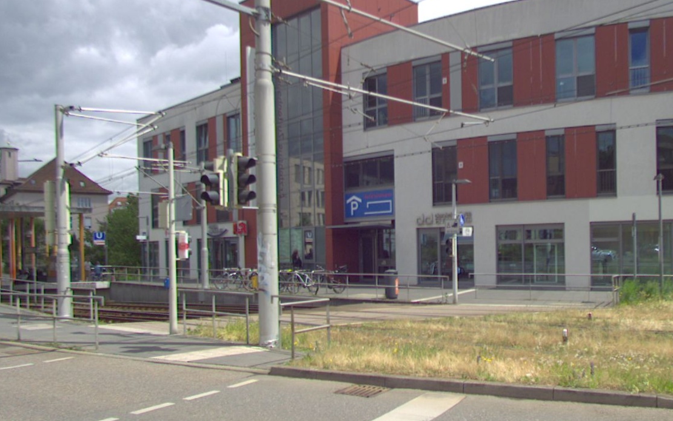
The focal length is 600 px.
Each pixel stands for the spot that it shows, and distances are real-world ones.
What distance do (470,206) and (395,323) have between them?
1393cm

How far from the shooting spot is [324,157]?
31934mm

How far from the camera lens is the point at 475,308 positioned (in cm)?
1884

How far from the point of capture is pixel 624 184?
78.0 ft

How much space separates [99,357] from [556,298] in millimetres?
17116

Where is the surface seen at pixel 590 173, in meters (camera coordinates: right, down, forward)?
(10.55, -1.49, 24.35)

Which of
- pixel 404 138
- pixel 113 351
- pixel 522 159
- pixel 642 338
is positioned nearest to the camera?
pixel 642 338

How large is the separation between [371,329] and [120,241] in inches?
2423

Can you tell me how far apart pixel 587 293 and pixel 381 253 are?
505 inches

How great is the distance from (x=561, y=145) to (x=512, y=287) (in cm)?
737

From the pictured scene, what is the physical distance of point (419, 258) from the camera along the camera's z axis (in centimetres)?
2869

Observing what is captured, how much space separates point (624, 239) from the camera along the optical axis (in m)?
23.8

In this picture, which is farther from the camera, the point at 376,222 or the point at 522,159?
the point at 376,222

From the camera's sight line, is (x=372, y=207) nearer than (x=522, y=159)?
No

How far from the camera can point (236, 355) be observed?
991 cm

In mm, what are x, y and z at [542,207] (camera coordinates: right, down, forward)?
(8834, -154, 25204)

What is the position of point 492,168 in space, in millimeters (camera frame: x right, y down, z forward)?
(6983, -1835, 26560)

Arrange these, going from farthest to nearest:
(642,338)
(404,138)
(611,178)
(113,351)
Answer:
1. (404,138)
2. (611,178)
3. (113,351)
4. (642,338)

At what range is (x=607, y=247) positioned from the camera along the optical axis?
24092mm

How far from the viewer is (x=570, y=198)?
24.7m

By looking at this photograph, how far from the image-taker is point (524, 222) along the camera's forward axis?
2562 centimetres

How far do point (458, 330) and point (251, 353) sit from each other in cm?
488

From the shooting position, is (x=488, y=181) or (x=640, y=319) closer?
(x=640, y=319)
